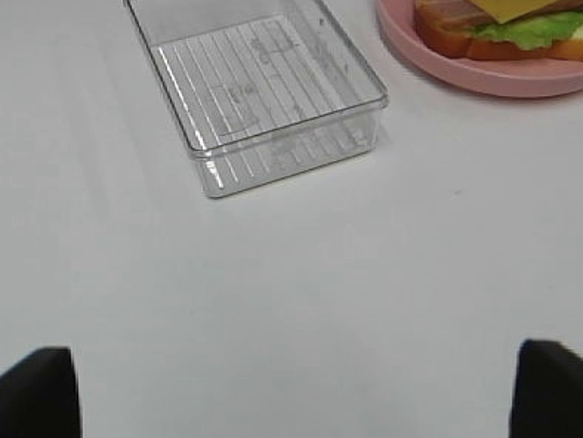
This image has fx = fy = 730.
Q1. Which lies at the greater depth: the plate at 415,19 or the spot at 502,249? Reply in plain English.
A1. The plate at 415,19 is further.

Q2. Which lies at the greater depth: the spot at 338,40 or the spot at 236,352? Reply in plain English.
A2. The spot at 338,40 is further.

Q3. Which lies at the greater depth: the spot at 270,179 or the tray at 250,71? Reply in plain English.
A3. The tray at 250,71 is further.

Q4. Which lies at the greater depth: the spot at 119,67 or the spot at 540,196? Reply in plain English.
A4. The spot at 119,67 is further.

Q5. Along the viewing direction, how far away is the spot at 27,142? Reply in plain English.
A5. Around 513 mm.

